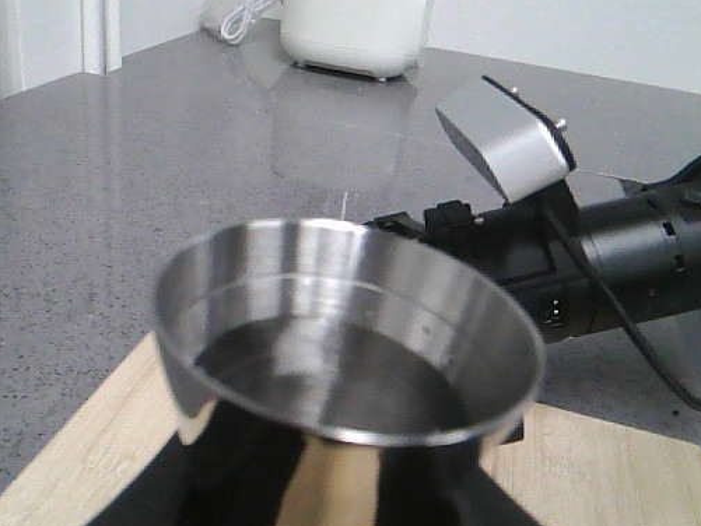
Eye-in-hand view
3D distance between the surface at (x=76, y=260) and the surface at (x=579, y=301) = 30.6 cm
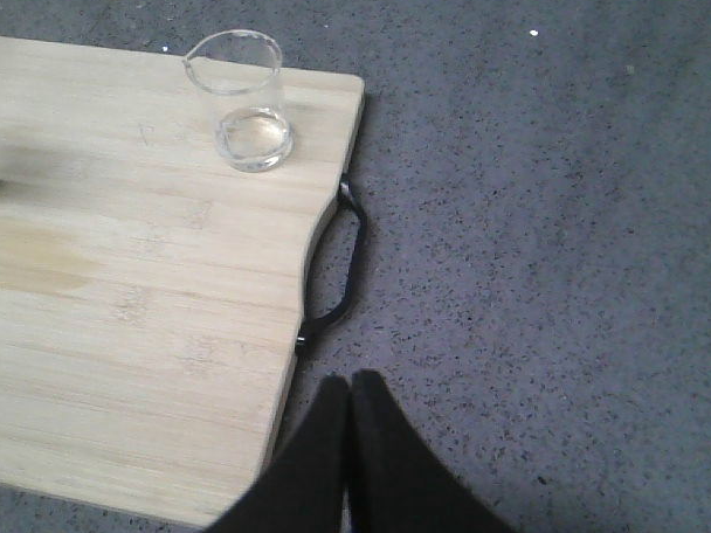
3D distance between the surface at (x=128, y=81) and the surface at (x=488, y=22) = 25.9 cm
